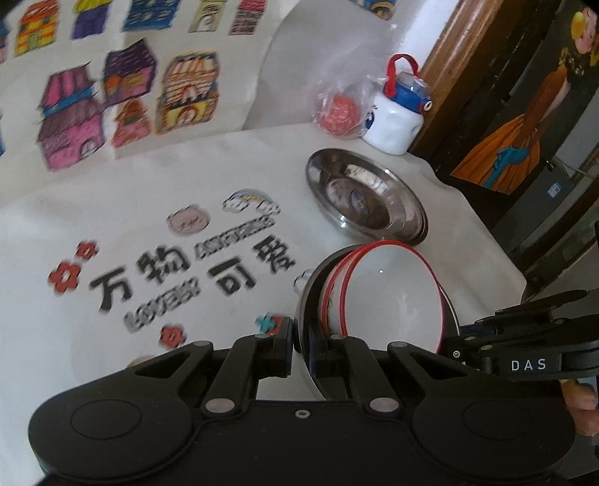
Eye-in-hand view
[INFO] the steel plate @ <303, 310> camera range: 14.3 cm
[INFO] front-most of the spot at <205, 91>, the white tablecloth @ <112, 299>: The white tablecloth @ <112, 299>
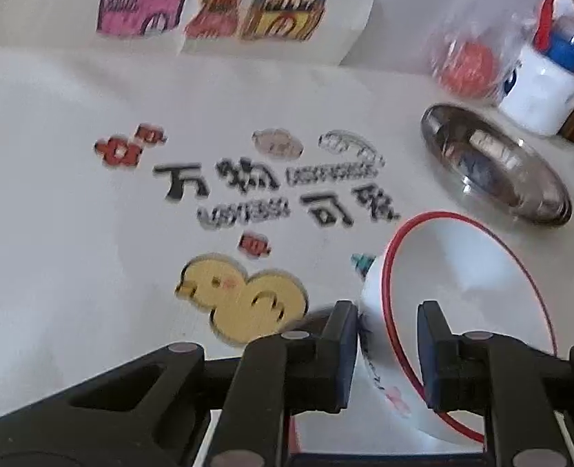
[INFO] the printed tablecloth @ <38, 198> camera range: 26.8 cm
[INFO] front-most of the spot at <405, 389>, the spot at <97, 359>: The spot at <405, 389>
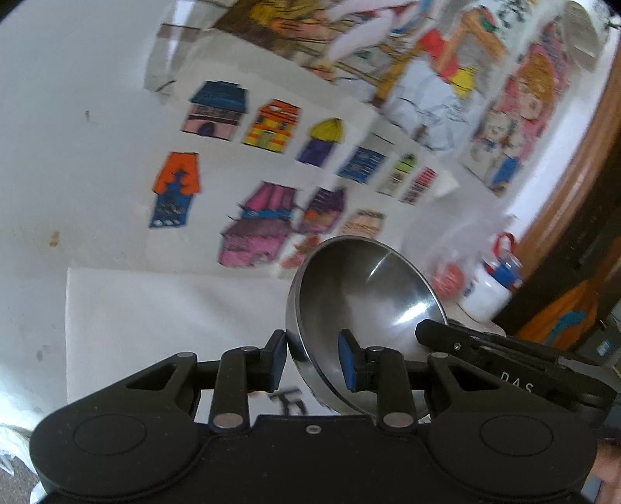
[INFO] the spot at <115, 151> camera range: 17.8 cm
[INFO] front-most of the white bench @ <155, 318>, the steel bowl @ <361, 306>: The steel bowl
